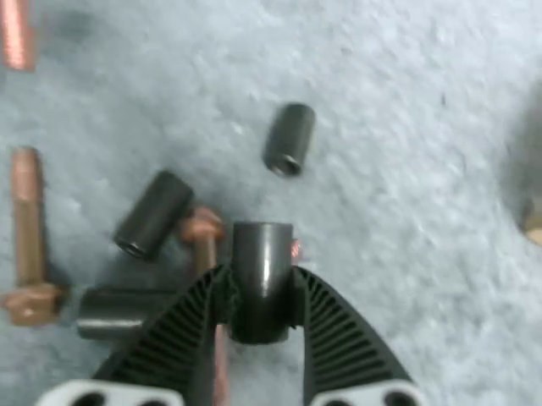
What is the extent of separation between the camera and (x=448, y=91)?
0.769ft

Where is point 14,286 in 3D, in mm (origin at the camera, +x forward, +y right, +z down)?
(141, -98, 31)

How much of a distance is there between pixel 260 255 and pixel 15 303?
3.36 inches

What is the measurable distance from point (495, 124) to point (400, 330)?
0.145 meters

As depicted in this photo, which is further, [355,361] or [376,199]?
[376,199]

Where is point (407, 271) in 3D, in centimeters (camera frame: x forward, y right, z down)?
(17.4, 5.7, 3.1)

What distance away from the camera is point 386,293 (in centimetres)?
16.7

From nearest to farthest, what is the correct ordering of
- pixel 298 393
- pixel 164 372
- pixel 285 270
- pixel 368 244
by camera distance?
pixel 164 372
pixel 285 270
pixel 298 393
pixel 368 244

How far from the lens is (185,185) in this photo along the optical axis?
0.521 ft

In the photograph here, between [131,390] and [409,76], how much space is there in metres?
0.224

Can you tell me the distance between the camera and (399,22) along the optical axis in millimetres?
255

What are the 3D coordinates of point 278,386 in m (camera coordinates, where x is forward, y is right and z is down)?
(0.143, -0.001, 0.069)

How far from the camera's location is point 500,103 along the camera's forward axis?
0.239 m

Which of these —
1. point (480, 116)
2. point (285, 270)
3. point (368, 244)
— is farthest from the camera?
point (480, 116)

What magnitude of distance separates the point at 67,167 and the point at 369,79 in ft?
0.546

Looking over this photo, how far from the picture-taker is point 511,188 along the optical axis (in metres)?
0.209

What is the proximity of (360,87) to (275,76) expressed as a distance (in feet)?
0.163

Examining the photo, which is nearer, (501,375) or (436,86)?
(501,375)

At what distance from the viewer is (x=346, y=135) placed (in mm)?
202

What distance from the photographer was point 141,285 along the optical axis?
0.150 metres

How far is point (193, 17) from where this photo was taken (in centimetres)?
21.9

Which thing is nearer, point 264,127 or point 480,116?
point 264,127

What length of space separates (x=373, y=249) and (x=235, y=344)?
7.4 cm
